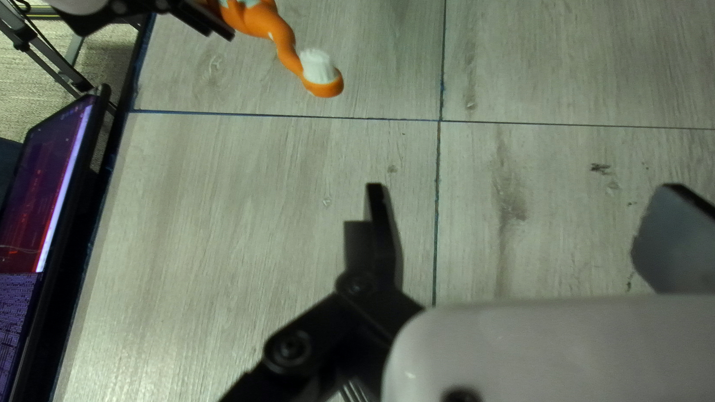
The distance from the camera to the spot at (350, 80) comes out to 42 cm.
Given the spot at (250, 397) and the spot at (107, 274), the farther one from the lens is the spot at (107, 274).
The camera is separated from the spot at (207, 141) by 41 cm.
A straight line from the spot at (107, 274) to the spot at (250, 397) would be 36 cm long.
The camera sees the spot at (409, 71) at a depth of 42 cm.
